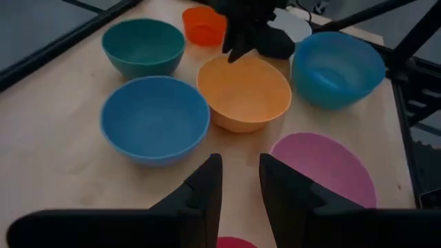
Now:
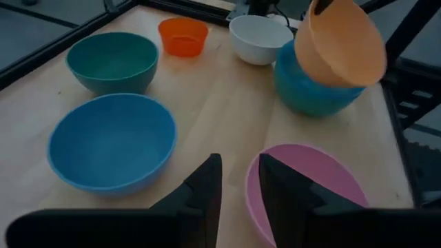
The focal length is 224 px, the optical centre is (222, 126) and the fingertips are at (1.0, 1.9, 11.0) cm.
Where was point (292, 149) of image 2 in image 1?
[309, 137]
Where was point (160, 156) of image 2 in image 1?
[194, 133]
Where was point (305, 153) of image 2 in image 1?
[320, 142]
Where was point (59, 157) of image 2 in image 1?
[107, 129]
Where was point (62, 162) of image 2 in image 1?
[111, 132]
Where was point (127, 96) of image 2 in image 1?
[164, 79]
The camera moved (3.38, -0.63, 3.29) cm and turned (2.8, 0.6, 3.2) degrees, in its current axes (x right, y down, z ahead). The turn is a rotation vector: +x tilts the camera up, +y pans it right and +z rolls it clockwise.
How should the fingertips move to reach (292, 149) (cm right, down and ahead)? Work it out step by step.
In image 1: (309, 137)
Lens distortion: small
Without the rotation = (309, 137) rotated by (-2.8, -0.6, -3.2) degrees = (307, 143)
Parallax in x = 307 - 292 = 15 px
Pixels from centre = 307 - 222 = 85 px
Depth = (focal length * move right - pixels from centre * move ahead) / parallax = (224 * 3.38 - 85 * 3.29) / 15 = (757.12 - 279.65) / 15 = 477.47 / 15 = 31.8 cm
Right of the camera = (x - centre x) * depth / focal length = (292 - 222) * 31.8 / 224 = 9.9 cm
Down from the camera = (y - centre y) * depth / focal length = (149 - 126) * 31.8 / 224 = 3.3 cm
Offset = (right, down, depth) - fingertips = (9.9, 3.3, 31.8) - (1.0, 1.9, 11.0) = (8.9, 1.4, 20.8) cm
Between the fingers? no
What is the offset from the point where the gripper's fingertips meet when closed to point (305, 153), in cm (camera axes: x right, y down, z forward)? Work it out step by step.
In image 1: (320, 142)
Lens distortion: small
Without the rotation = (320, 142) rotated by (-2.8, -0.6, -3.2) degrees = (319, 148)
Parallax in x = 319 - 305 = 14 px
Pixels from centre = 319 - 222 = 97 px
Depth = (focal length * move right - pixels from centre * move ahead) / parallax = (224 * 3.38 - 97 * 3.29) / 14 = (757.12 - 319.13) / 14 = 437.99 / 14 = 31.3 cm
Right of the camera ≈ 11.7 cm
Down from the camera ≈ 3.9 cm
Offset = (right, down, depth) - fingertips = (11.7, 3.9, 31.3) - (1.0, 1.9, 11.0) = (10.7, 2.0, 20.3) cm
Between the fingers? no
